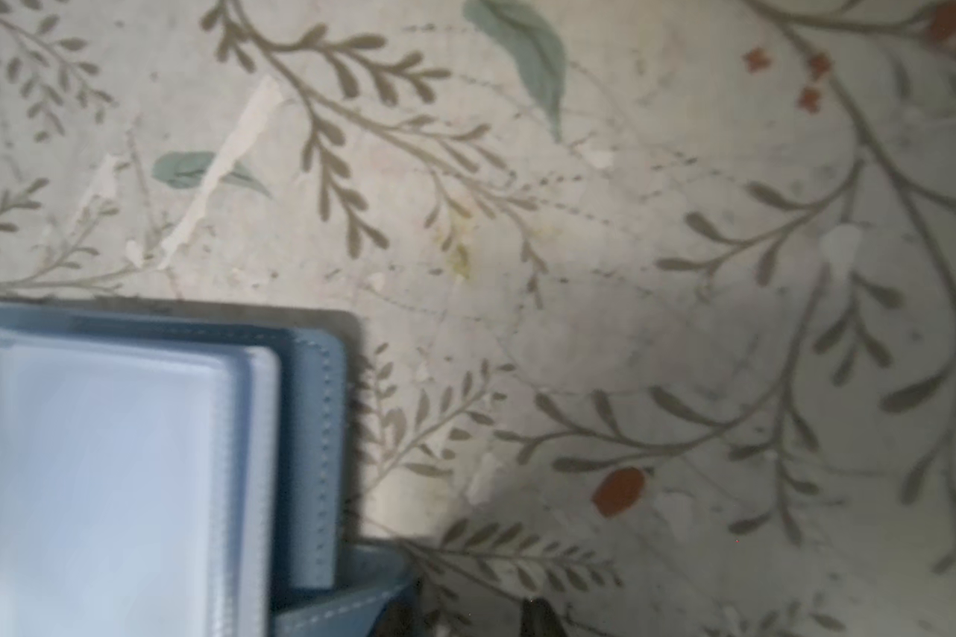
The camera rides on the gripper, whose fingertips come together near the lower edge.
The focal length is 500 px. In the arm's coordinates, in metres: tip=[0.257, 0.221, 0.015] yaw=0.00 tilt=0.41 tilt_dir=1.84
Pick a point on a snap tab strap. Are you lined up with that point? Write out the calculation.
Snap tab strap: pixel (337, 623)
Spot straight below the gripper: (480, 611)
Offset right in the image ≈ -0.025 m
Offset up in the image ≈ 0.002 m
Image right, in the arm's axes = (cos(yaw), sin(yaw)) = (cos(0.00), sin(0.00)) = (1.000, 0.000)
Image up, in the arm's axes = (-sin(yaw), cos(yaw)) = (0.000, 1.000)
Move = offset right × image right + offset up × image up = -0.025 × (1.000, 0.000) + 0.002 × (0.000, 1.000) = (-0.025, 0.002) m
Target = tip + move = (0.257, 0.221) + (-0.025, 0.002) = (0.232, 0.223) m
Length of the move = √((-0.025)² + 0.002²) = 0.025 m
Lined up (within 0.02 m)? 0.025 ≥ 0.02, so no
